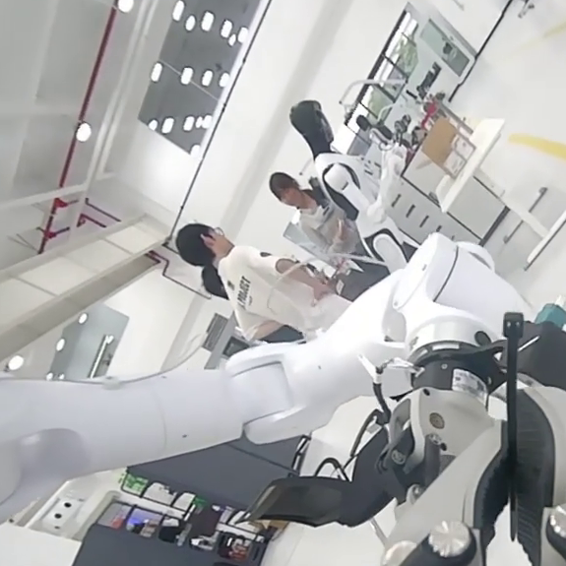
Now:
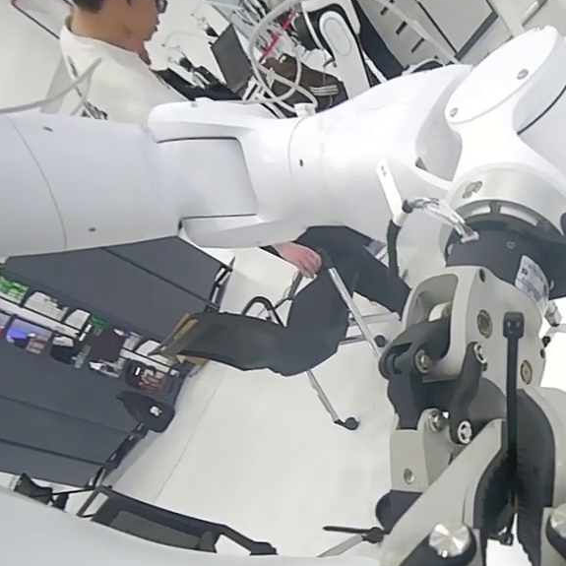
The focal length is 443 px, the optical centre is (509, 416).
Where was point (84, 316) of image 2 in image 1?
[189, 498]
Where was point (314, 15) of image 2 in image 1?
[369, 239]
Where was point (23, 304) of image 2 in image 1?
[142, 495]
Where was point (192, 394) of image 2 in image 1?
[273, 558]
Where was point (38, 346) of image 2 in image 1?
[150, 530]
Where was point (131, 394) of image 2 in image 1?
[222, 564]
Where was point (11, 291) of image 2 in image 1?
[134, 485]
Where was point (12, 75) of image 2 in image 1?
[155, 321]
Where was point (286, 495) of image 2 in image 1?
out of view
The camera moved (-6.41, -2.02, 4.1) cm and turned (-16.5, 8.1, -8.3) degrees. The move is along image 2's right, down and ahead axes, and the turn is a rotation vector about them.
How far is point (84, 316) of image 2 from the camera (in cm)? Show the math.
In image 1: (189, 498)
Lens distortion: small
Corrected for the turn = (189, 498) rotated by (16.5, -8.1, 8.3) degrees = (80, 314)
Parallax in x = 80 − 84 = -4 px, too small to triangulate
Depth by eye ≈ 371.9 cm
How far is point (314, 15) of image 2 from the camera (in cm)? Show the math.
In image 1: (369, 239)
Lens distortion: small
Corrected for the turn = (369, 239) rotated by (16.5, -8.1, 8.3) degrees = (306, 18)
Parallax in x = 306 − 314 = -8 px, too small to triangulate
Depth by eye ≈ 215.7 cm
